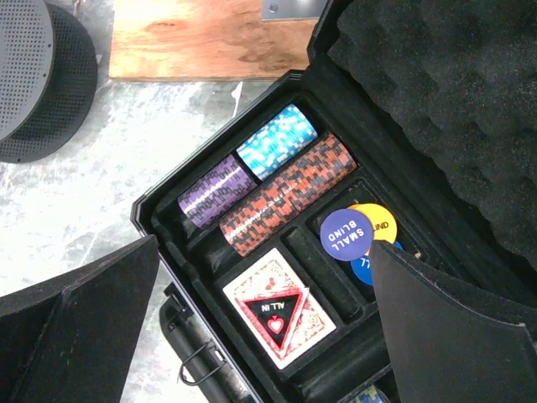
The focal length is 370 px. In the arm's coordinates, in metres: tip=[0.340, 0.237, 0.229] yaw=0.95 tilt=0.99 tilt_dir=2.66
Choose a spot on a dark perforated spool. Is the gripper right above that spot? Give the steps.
Dark perforated spool: pixel (11, 109)
Where the gripper would land: (314, 241)
Gap right in the picture ≈ -0.292 m
Gap up in the picture ≈ 0.129 m
Picture right, in the arm's axes = (cos(yaw), sin(yaw)) = (cos(0.95), sin(0.95)) = (0.582, 0.813)
Picture up, in the arm's axes = (-sin(yaw), cos(yaw)) = (-0.813, 0.582)
Move = gap right * picture right + gap up * picture up = -0.292 * (0.582, 0.813) + 0.129 * (-0.813, 0.582) = (-0.275, -0.162) m
New position = tip + move = (0.340, 0.237) + (-0.275, -0.162) = (0.065, 0.075) m
Length of the move = sqrt((-0.275)^2 + (-0.162)^2) = 0.319 m
Lined up (within 0.02 m)? 0.319 >= 0.02, so no
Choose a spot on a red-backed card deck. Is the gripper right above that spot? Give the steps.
Red-backed card deck: pixel (288, 321)
Where the gripper would land: (314, 241)
Gap right in the picture ≈ -0.023 m
Gap up in the picture ≈ -0.071 m
Picture right, in the arm's axes = (cos(yaw), sin(yaw)) = (cos(0.95), sin(0.95)) = (0.582, 0.813)
Picture up, in the arm's axes = (-sin(yaw), cos(yaw)) = (-0.813, 0.582)
Move = gap right * picture right + gap up * picture up = -0.023 * (0.582, 0.813) + (-0.071) * (-0.813, 0.582) = (0.044, -0.060) m
New position = tip + move = (0.340, 0.237) + (0.044, -0.060) = (0.384, 0.177) m
Length of the move = sqrt(0.044^2 + (-0.060)^2) = 0.074 m
Lined up (within 0.02 m)? 0.074 >= 0.02, so no
